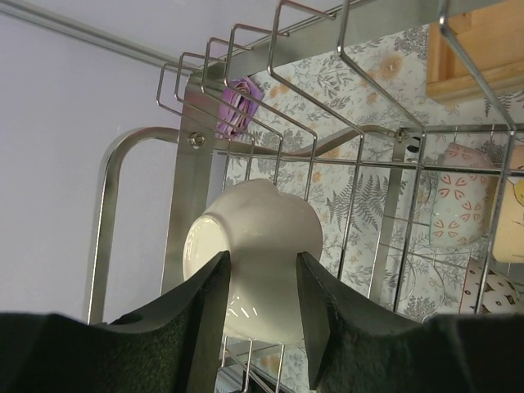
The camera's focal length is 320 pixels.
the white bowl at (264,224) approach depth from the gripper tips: 0.8 cm
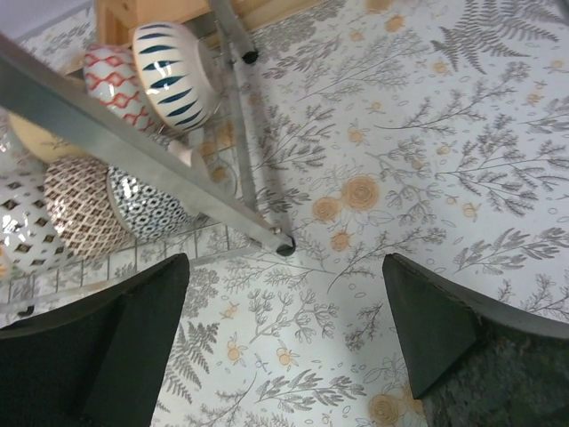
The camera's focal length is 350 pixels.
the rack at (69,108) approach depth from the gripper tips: 2.3 cm
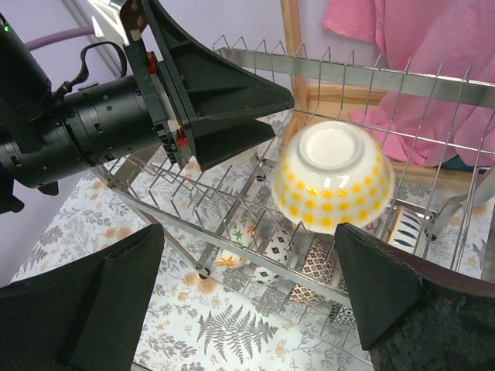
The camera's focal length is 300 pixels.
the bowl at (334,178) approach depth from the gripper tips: 8.3 cm
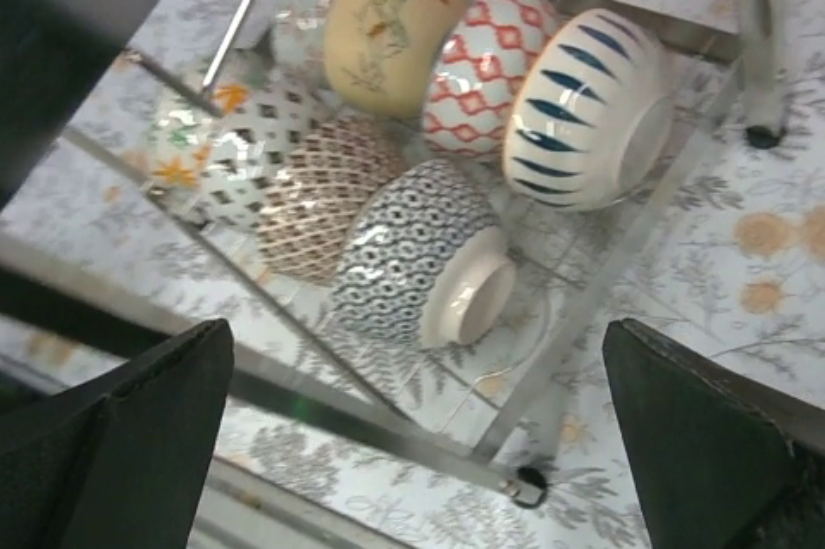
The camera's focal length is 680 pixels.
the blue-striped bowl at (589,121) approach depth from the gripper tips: 17.4 cm
